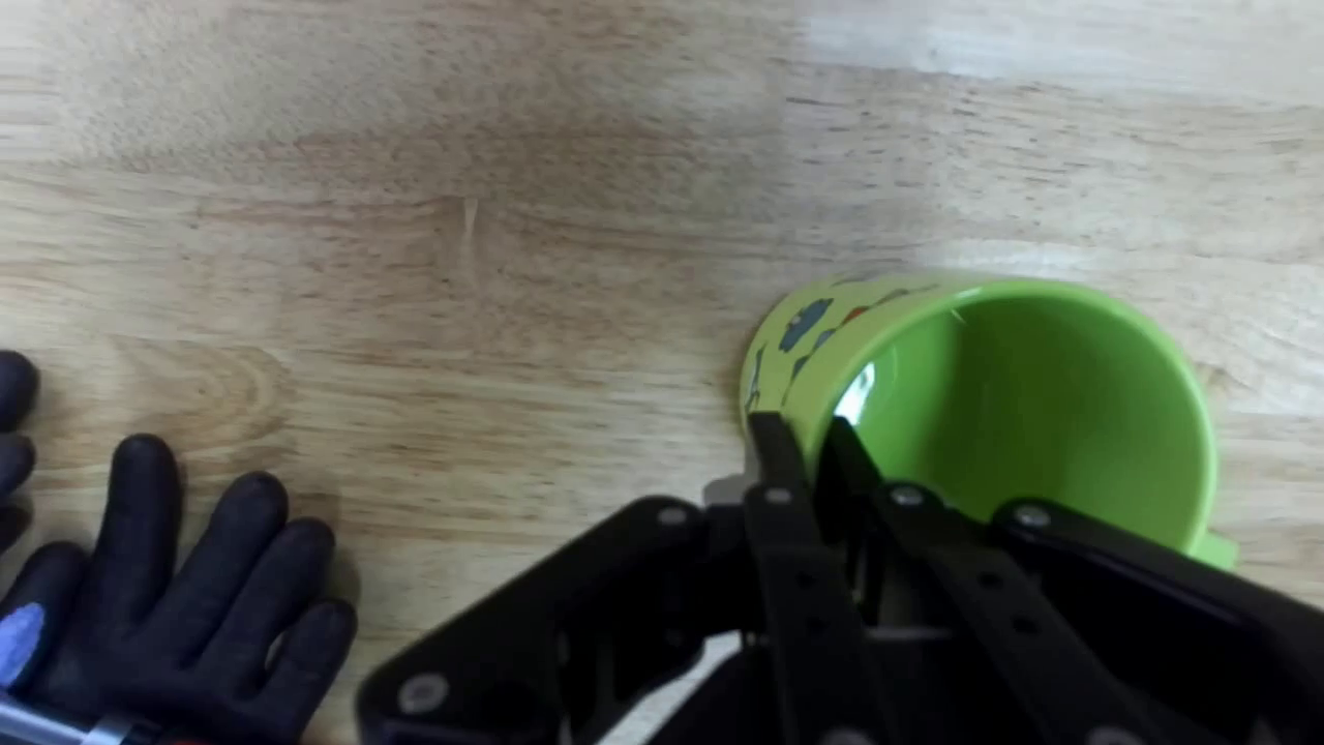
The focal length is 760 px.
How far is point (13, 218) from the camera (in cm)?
23.3
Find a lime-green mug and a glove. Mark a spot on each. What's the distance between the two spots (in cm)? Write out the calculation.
Lime-green mug: pixel (1014, 389), depth ≈ 21.8 cm
Glove: pixel (162, 653), depth ≈ 23.2 cm
Difference in the image plane ≈ 26.6 cm
Depth difference = 23.2 - 21.8 = 1.4 cm
Distance = √(difference in the image plane² + depth difference²) = √(26.6² + 1.4²) = 26.6 cm
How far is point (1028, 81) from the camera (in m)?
0.246
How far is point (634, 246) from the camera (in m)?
0.244
